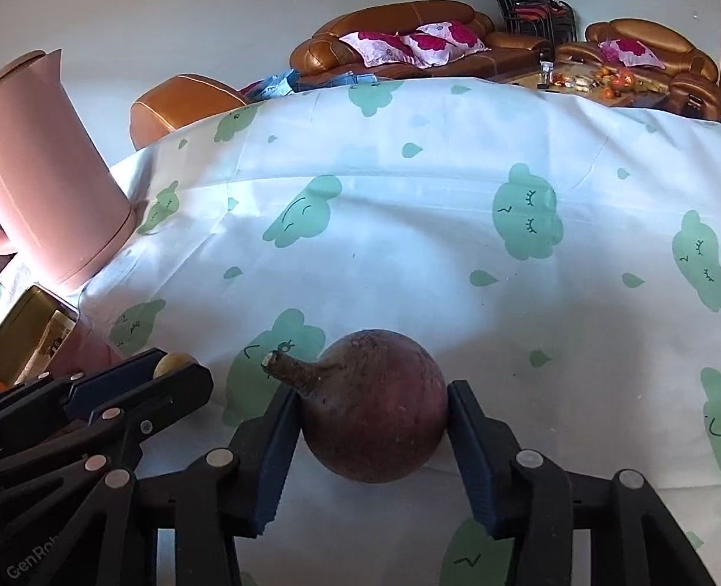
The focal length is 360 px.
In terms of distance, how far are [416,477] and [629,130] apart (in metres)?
0.240

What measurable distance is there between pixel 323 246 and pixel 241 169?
12.4 cm

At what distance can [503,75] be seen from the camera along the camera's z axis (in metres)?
2.133

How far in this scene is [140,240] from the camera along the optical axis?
0.943 feet

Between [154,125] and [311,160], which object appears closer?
[311,160]

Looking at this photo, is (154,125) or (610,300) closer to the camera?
(610,300)

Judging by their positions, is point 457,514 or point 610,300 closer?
point 457,514

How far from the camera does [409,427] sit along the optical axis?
0.093 meters

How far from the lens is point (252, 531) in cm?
6.3

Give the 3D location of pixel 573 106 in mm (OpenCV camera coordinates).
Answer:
(144, -128, 190)

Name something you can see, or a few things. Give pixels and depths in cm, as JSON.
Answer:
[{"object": "dark round fruit", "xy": [376, 414], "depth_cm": 9.2}]

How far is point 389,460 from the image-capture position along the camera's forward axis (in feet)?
0.304

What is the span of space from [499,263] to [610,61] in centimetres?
322.1

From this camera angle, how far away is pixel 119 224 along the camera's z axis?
0.299 meters

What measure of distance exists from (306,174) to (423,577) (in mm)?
253

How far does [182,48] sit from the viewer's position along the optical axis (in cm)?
173.1

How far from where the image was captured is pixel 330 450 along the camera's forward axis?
0.314ft

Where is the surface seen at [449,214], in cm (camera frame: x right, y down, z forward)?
(5.3, -4.7, 20.9)
